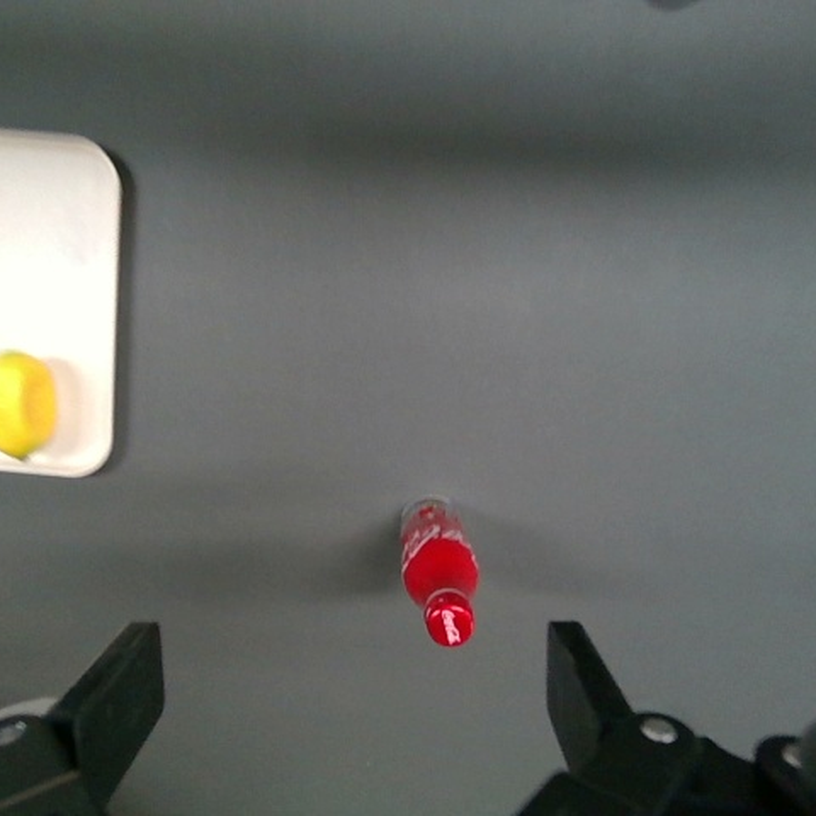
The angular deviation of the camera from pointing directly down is 7°.
